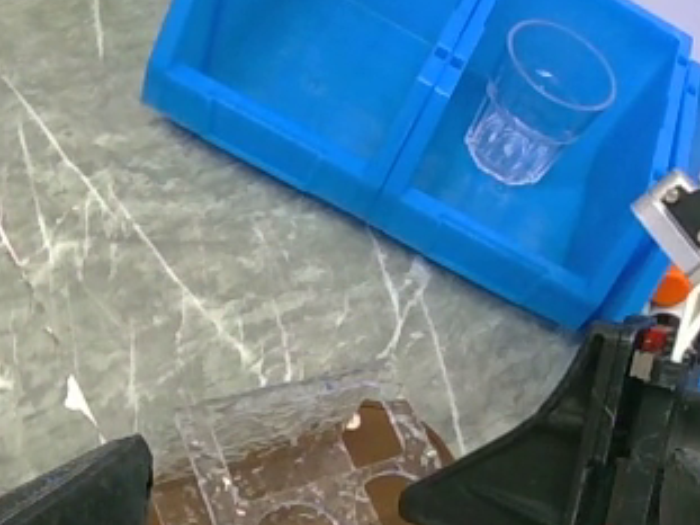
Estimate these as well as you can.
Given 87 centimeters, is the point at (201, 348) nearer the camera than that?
yes
